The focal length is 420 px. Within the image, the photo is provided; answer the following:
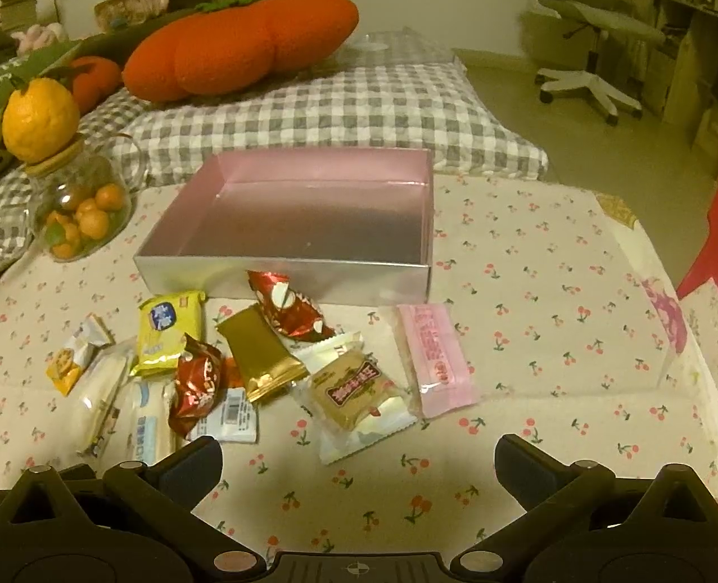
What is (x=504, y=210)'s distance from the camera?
42.8 centimetres

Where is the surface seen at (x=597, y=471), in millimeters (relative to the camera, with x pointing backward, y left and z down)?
(-78, -55, 39)

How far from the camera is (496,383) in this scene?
10.98 inches

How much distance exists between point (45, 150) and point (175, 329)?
0.277 m

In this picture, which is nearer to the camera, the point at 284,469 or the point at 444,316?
the point at 284,469

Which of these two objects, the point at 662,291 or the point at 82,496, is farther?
the point at 662,291

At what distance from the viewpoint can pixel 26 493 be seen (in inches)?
2.33

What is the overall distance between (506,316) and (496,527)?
0.554 feet

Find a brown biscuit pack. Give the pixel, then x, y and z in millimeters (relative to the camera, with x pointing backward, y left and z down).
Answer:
(352, 391), at (-240, 4, 58)

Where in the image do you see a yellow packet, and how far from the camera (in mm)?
(167, 332), 302 mm

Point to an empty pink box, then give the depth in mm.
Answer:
(301, 174), 475 mm

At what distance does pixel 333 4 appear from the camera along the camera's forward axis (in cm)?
50.8

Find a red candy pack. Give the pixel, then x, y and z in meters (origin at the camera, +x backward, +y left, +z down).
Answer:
[288,303], at (-0.287, 0.049, 0.008)

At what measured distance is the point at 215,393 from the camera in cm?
25.1

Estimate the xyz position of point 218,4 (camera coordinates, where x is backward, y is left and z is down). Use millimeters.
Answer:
(-507, 211, -447)

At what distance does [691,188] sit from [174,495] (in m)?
1.769

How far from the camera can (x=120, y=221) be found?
0.448m

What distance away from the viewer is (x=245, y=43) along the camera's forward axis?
0.448 meters

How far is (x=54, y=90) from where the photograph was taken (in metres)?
0.330

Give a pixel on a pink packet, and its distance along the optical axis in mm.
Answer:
(434,356), 266 mm

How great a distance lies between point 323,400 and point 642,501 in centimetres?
19.2

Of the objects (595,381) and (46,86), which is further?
(46,86)

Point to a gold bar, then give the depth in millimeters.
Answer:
[262, 356], 274 millimeters
